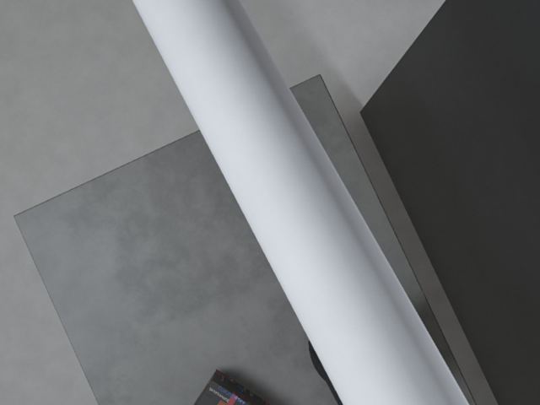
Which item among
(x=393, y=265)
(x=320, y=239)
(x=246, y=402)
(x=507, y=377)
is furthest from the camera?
(x=507, y=377)

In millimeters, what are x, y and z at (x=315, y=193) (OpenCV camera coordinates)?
(32, -6, 450)

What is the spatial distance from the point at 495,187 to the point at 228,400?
0.564m

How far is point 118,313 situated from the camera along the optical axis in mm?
986

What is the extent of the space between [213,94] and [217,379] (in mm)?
567

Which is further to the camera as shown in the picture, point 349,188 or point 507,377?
point 507,377

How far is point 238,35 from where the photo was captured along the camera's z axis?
0.484 meters

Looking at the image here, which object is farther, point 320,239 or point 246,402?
point 246,402

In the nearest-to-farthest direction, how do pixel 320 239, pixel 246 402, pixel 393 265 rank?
pixel 320 239 → pixel 246 402 → pixel 393 265

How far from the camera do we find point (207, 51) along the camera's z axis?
0.477 meters

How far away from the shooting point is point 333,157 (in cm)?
99.4

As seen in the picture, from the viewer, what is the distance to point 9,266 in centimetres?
186.1

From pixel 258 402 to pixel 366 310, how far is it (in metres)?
0.570

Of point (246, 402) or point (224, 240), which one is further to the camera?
point (224, 240)

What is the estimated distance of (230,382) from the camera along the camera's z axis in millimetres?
958

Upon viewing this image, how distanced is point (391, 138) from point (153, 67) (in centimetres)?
72.3

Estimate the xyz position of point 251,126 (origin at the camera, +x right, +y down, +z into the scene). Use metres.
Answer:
(-0.014, -0.054, 0.462)

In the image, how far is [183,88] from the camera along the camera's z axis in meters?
0.495

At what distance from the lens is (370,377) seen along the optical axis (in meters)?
0.421

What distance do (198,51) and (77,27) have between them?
5.080 ft

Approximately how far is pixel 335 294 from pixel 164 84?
1542 millimetres

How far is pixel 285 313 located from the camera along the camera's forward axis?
3.234ft

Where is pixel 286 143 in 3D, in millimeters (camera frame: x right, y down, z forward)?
(12, -42, 459)
